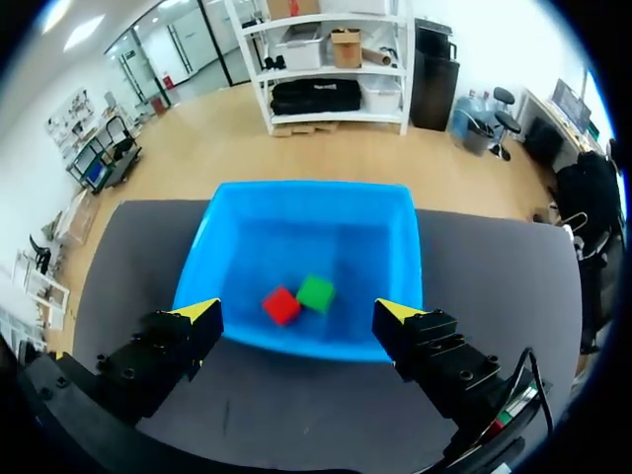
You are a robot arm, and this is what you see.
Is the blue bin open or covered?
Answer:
The blue bin is open at the top.
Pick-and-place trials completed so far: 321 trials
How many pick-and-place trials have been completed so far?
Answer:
321 trials
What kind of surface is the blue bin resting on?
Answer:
It is resting on a dark grey tabletop.
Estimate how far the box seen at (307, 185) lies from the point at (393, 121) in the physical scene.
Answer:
My estimate is 157.1 centimetres.
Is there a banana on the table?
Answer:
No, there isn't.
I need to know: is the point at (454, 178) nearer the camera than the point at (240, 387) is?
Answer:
No.
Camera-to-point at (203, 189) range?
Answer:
Maybe 146.7 centimetres.
